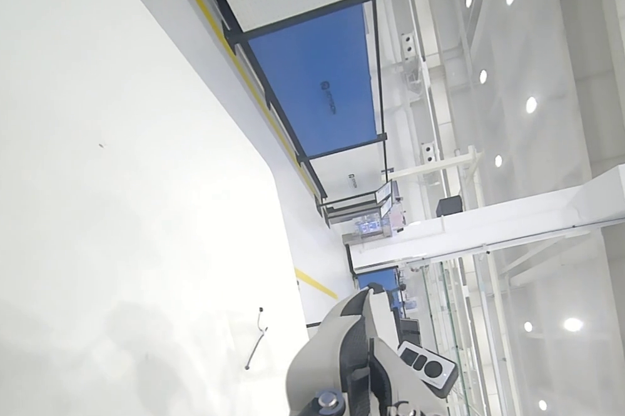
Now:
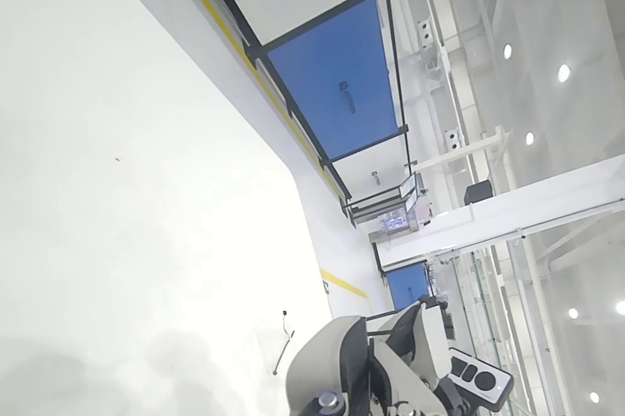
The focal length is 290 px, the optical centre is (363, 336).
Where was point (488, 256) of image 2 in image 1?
[455, 267]
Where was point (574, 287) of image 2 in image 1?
[529, 303]
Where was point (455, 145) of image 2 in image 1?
[431, 158]
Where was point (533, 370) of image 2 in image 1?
[490, 377]
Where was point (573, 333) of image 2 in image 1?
[527, 345]
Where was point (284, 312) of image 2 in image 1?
[260, 309]
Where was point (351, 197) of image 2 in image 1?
[327, 197]
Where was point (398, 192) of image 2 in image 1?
[373, 197]
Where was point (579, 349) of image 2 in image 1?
[530, 360]
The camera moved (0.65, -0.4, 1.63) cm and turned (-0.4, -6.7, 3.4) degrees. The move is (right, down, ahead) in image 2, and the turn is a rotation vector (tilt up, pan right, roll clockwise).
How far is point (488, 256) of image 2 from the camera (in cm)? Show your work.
Same point in image 1: (455, 267)
Lens distortion: small
With the camera's turn undone = (455, 267) rotated by (0.4, 6.7, -3.4) degrees = (490, 255)
Shift in x = 490 - 488 = 2 px, too small to triangulate
Depth ≈ 446.2 cm
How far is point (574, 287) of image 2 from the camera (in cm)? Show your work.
Same point in image 1: (529, 303)
Lens distortion: small
With the camera's turn undone = (529, 303) rotated by (0.4, 6.7, -3.4) degrees = (575, 287)
Shift in x = 575 - 574 = 1 px, too small to triangulate
Depth ≈ 340.9 cm
